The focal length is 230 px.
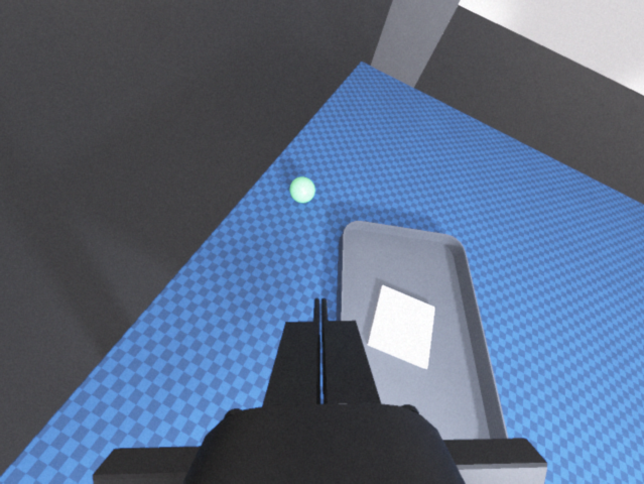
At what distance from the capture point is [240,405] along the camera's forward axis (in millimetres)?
251

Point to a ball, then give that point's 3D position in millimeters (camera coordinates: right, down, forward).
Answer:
(302, 190), at (-29, -78, 344)

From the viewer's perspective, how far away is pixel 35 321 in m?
0.77

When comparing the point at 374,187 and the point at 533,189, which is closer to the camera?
the point at 374,187

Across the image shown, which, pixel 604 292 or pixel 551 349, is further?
pixel 604 292

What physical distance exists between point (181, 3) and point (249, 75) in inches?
35.81

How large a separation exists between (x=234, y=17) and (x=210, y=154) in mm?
1410

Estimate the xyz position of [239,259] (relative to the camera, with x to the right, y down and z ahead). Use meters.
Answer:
(-0.116, 0.025, 0.318)

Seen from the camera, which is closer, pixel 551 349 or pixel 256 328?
pixel 256 328

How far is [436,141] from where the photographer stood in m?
0.51

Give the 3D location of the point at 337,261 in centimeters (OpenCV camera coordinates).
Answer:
(2.3, 3.0, 34.4)

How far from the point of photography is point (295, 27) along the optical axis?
187.1cm

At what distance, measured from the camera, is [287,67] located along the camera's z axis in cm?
162.7

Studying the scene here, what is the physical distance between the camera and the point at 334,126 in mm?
470

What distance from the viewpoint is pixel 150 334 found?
26.3 centimetres

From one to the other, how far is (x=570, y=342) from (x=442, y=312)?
0.741 feet

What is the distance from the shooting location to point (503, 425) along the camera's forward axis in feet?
0.88

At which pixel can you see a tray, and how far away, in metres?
(455, 333), 0.329 metres

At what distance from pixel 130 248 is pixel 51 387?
18.98 inches

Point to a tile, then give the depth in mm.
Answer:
(401, 327), 310 mm
